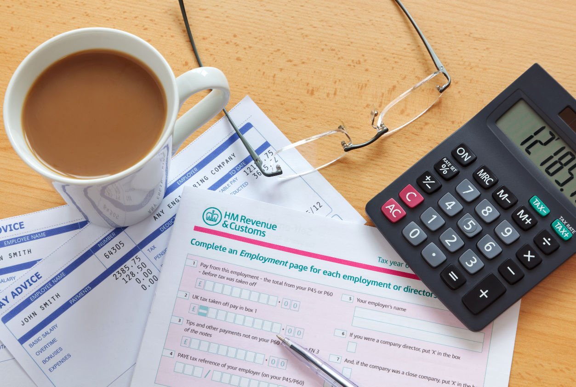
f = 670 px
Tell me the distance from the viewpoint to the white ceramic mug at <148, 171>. 31.6 centimetres
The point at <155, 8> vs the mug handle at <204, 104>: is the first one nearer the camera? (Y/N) N
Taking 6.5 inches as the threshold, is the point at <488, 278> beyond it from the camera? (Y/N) Y
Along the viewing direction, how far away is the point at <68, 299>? 37.0 centimetres
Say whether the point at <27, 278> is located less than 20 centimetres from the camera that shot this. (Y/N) N
